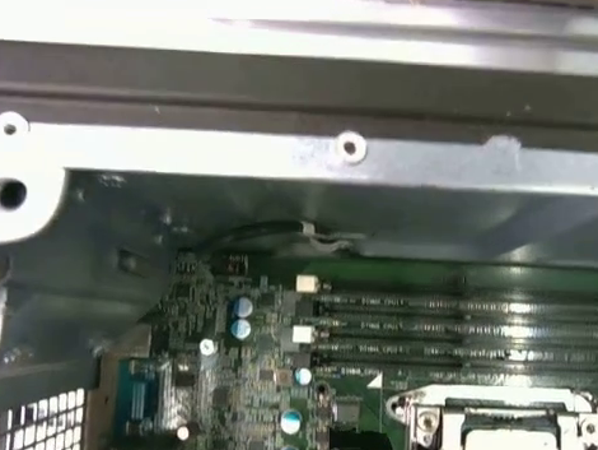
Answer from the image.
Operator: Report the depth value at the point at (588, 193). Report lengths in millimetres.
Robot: 75
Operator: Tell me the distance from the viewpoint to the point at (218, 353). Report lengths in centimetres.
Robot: 22.0
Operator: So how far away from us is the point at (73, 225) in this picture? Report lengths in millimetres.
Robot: 109
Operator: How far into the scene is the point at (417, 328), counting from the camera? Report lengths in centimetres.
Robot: 21.7
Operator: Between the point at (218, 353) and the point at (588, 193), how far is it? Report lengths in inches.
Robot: 6.9
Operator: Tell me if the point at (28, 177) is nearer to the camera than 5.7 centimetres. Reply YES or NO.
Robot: NO
